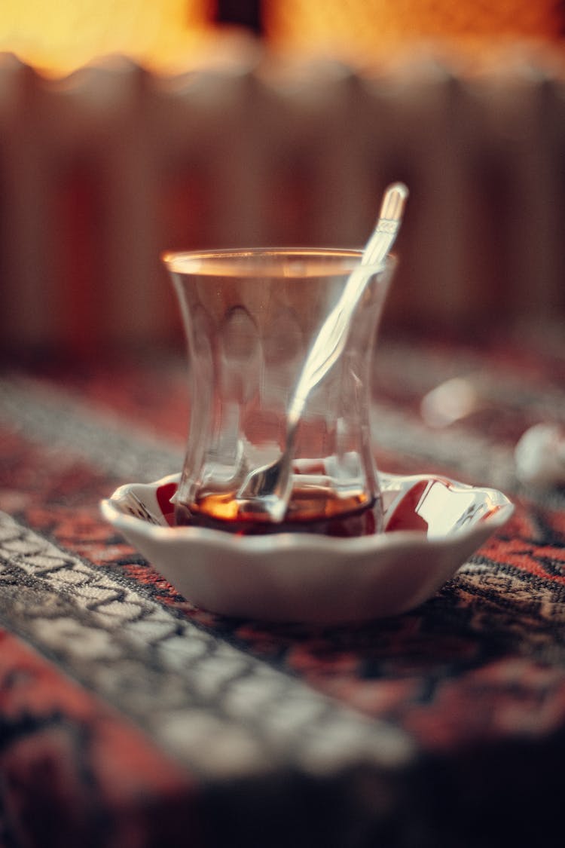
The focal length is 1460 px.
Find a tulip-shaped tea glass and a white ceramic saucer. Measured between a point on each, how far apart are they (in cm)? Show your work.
Tulip-shaped tea glass: pixel (263, 380), depth: about 39.7 cm
White ceramic saucer: pixel (311, 558), depth: about 36.0 cm
Offset in the image plane: about 4.7 cm
Depth offset = 39.7 - 36.0 = 3.7 cm
Total distance = sqrt(offset in the image plane^2 + depth offset^2) = sqrt(4.7^2 + 3.7^2) = 6.0 cm
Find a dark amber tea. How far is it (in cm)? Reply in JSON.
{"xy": [295, 520], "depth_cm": 38.2}
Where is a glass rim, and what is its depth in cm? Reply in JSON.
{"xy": [265, 252], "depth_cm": 41.6}
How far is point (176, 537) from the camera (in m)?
0.369
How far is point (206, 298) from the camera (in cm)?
39.9
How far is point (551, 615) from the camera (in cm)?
39.9
